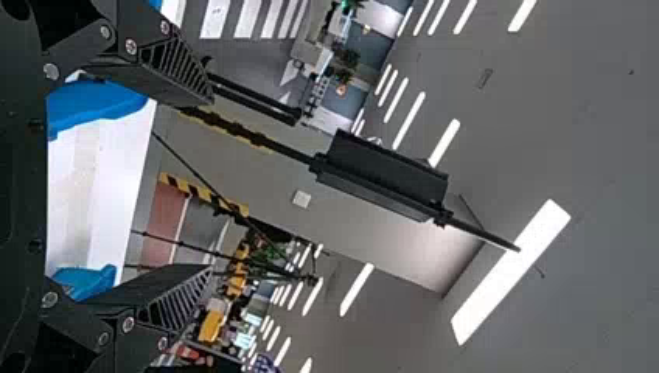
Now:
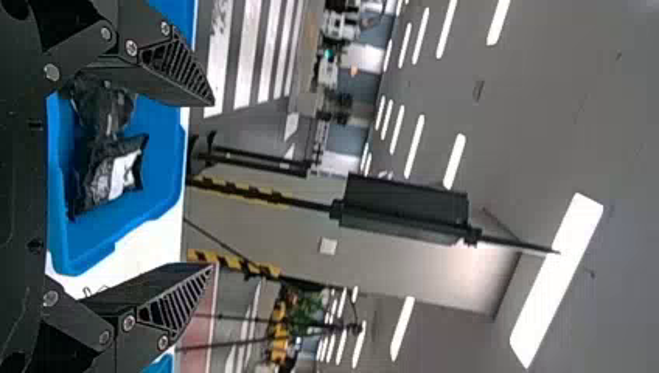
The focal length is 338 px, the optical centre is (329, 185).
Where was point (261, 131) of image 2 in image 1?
[259, 69]
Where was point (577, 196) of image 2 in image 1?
[549, 202]
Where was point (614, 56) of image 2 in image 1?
[627, 72]
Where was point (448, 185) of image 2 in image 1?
[433, 164]
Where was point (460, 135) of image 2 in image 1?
[455, 121]
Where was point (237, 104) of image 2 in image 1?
[237, 33]
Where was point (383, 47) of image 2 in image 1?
[401, 12]
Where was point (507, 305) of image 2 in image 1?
[457, 288]
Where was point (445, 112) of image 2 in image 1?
[447, 93]
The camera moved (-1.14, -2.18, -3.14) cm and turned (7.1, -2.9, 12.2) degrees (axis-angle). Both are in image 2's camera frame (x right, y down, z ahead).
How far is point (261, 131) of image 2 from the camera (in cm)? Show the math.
In image 1: (259, 69)
Lens distortion: small
With the camera's turn undone = (259, 69) rotated by (-7.1, 2.9, -12.2) degrees = (261, 129)
Disparity in y = 129 - 131 = -2 px, too small to triangulate
Depth by eye ≈ 482.9 cm
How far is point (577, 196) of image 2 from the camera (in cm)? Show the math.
In image 1: (549, 202)
Lens distortion: small
With the camera's turn undone = (549, 202) rotated by (-7.1, 2.9, -12.2) degrees = (578, 194)
Disparity in y = 194 - 196 = -2 px, too small to triangulate
Depth by eye ≈ 221.0 cm
